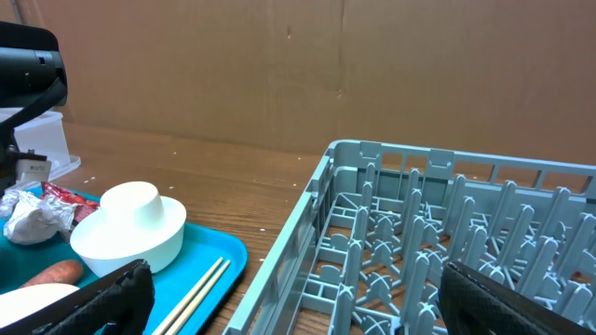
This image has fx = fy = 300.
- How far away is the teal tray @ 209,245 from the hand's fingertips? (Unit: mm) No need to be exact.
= 316
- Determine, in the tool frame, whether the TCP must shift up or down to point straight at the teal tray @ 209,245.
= down
